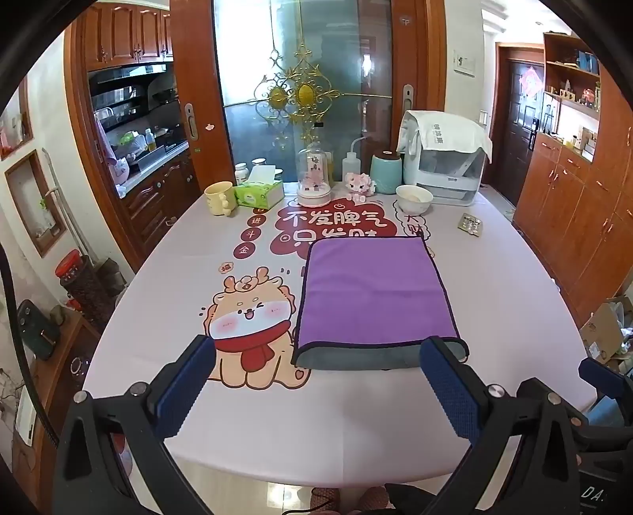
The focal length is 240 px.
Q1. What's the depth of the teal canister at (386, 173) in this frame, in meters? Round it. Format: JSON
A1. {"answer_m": 0.73}

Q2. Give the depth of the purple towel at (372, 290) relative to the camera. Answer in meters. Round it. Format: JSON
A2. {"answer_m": 0.47}

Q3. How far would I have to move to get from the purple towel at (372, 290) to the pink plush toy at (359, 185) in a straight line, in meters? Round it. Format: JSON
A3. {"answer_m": 0.39}

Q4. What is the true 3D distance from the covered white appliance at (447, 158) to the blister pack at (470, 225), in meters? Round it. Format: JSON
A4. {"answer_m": 0.22}

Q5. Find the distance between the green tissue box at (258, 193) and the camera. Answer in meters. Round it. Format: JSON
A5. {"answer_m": 0.70}

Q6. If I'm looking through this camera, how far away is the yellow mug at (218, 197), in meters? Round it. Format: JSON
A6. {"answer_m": 0.67}

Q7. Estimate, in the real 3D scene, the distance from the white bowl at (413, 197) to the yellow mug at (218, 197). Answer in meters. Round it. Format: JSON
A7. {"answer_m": 0.59}

